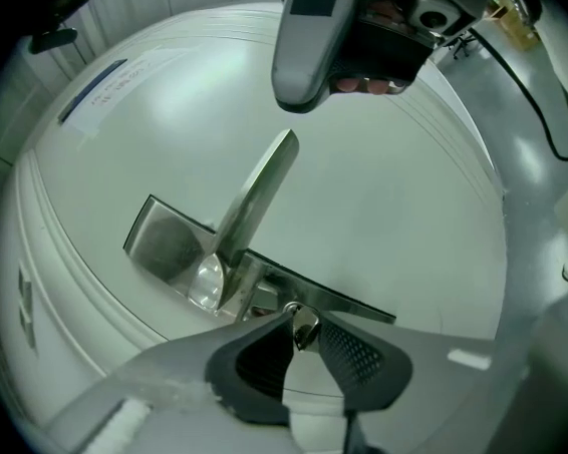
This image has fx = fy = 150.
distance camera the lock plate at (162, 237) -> 0.132 m
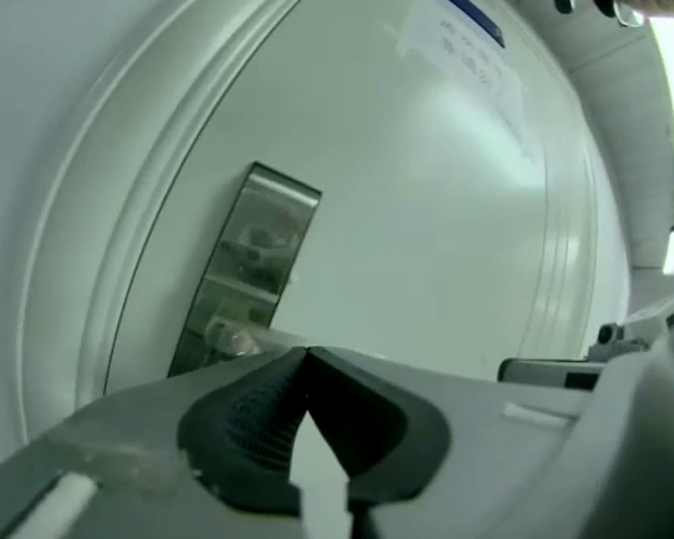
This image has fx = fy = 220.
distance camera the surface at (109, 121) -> 0.097 m
